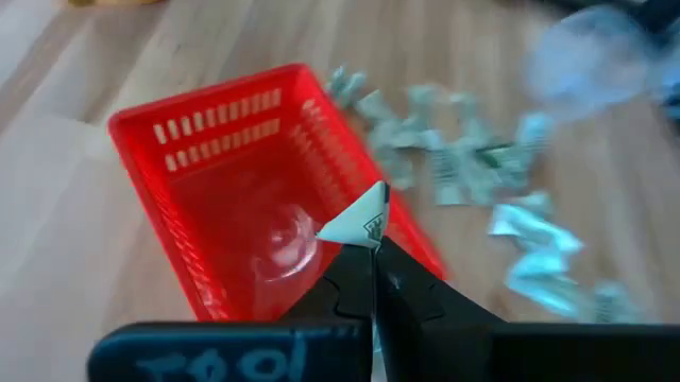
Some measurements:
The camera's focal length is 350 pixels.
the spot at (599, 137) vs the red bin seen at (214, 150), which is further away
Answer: the spot at (599, 137)
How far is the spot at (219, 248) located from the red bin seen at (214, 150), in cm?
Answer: 6.1 centimetres
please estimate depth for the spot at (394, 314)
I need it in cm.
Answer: 7.5 centimetres
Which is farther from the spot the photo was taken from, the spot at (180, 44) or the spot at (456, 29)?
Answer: the spot at (456, 29)
